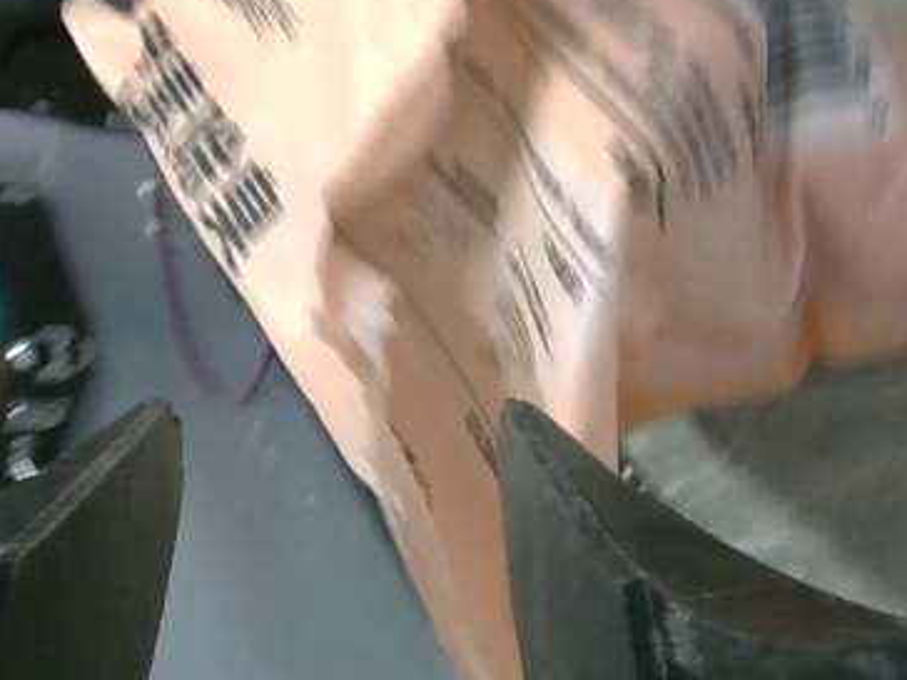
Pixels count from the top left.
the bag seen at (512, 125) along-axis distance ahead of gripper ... 8.4 cm.
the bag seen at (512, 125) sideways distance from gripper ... Right by 3.5 cm.
